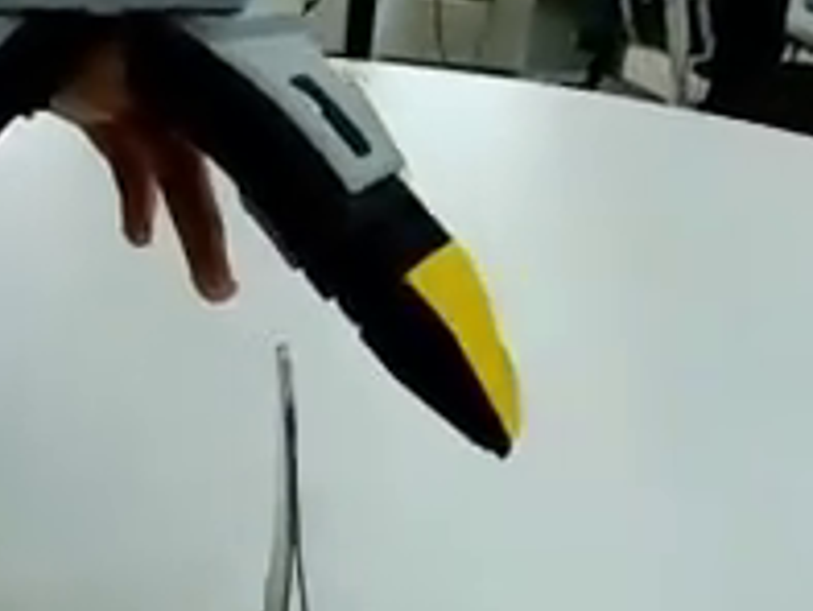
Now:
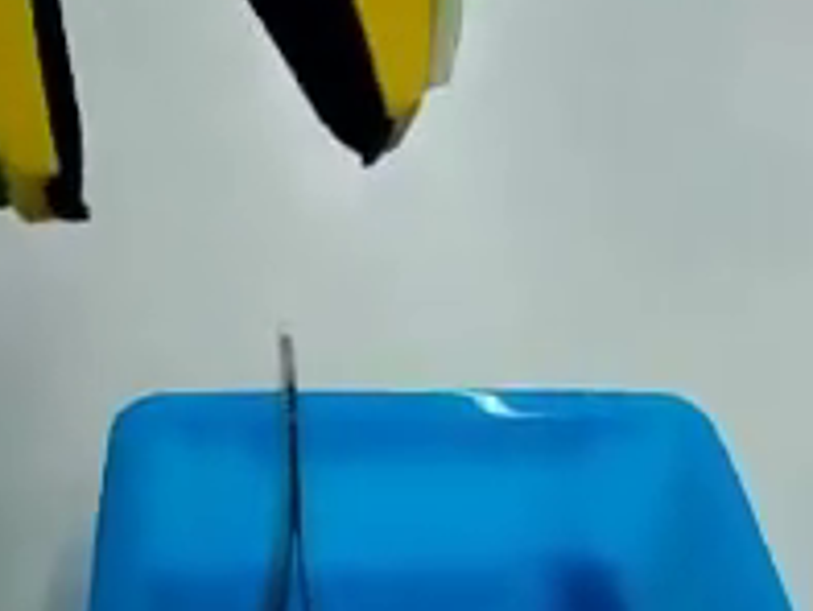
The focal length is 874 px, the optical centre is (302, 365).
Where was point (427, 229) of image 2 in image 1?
[571, 473]
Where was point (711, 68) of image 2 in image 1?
[800, 283]
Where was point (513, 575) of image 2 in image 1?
out of view
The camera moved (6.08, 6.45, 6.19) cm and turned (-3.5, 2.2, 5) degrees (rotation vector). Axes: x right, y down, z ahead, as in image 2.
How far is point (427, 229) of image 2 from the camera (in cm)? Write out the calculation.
Same point in image 1: (571, 473)
Lens distortion: too large to triangulate
Depth: about 31.2 cm
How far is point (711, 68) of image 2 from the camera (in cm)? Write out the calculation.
Same point in image 1: (800, 283)
Lens distortion: too large to triangulate
Depth: about 46.6 cm
